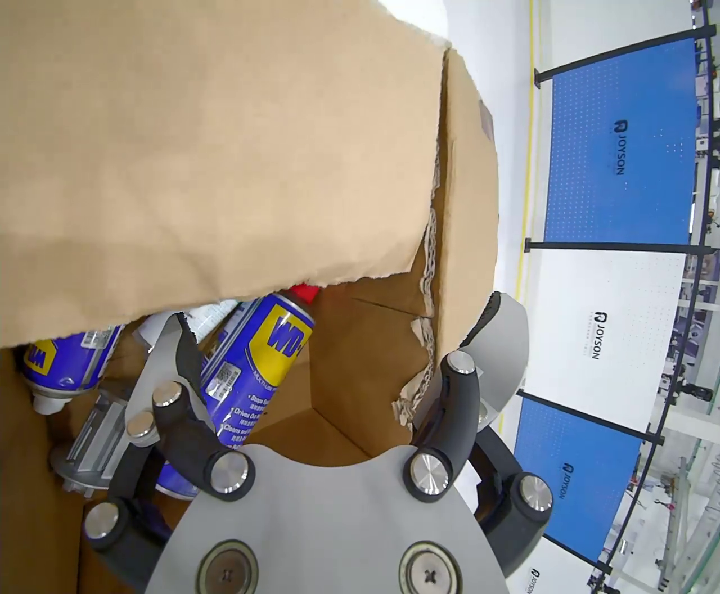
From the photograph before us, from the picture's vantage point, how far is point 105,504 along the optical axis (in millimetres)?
63

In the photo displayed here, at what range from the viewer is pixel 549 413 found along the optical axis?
2.377 m

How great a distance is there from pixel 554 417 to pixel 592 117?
2.556 metres

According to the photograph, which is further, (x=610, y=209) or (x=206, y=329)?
(x=610, y=209)

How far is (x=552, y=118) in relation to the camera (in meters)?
2.067

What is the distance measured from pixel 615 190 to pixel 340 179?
280.9cm

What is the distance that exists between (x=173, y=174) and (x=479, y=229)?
0.610 feet

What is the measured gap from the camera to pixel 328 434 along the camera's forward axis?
11.02 inches

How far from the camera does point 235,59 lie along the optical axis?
82 millimetres

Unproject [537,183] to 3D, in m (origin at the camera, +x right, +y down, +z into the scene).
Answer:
(1.772, -0.963, 2.240)

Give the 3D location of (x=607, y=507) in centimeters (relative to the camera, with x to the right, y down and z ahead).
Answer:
(236.3, 184.3, 203.4)

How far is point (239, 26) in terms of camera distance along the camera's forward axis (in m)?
0.080

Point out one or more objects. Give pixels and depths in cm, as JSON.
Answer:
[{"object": "torn box wall", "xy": [467, 225], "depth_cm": 17.3}]

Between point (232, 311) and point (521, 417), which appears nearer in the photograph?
point (232, 311)

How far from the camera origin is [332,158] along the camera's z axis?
10.8cm

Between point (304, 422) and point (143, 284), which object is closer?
point (143, 284)

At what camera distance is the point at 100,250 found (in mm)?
75

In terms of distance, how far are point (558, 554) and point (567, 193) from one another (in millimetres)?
3424
